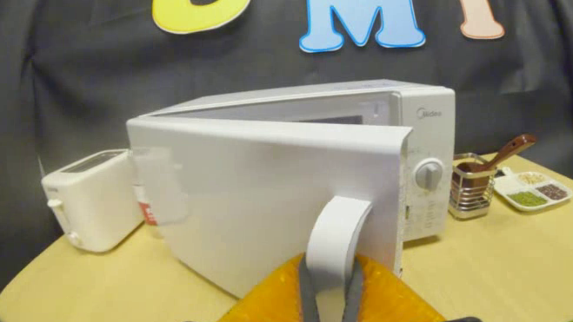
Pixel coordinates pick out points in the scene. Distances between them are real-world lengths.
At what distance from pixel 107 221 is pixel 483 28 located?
117.8 centimetres

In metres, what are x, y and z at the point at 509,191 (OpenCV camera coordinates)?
(0.485, 0.095, 0.471)

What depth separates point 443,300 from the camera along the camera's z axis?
27.9cm

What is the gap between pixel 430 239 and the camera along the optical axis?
1.366 ft

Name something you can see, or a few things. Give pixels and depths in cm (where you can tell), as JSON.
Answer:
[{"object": "table", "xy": [518, 273], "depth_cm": 26.7}, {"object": "wire holder", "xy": [470, 185]}, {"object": "door handle", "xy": [336, 229], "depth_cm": 12.5}, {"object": "white toaster", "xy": [90, 199]}]

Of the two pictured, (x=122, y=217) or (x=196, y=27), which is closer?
(x=122, y=217)

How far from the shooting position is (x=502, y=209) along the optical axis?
43.4 cm

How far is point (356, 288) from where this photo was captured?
0.341 ft

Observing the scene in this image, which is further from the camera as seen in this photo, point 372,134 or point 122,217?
point 122,217

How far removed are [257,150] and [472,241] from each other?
424mm

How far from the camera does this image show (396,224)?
0.127 meters

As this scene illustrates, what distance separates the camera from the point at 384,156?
0.391ft

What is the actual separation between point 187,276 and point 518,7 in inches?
51.10

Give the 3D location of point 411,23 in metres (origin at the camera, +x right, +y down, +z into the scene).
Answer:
(0.356, -0.450, 0.654)

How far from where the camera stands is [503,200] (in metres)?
0.462

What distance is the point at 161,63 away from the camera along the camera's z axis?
2.241 ft

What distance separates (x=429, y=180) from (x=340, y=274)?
28.8cm
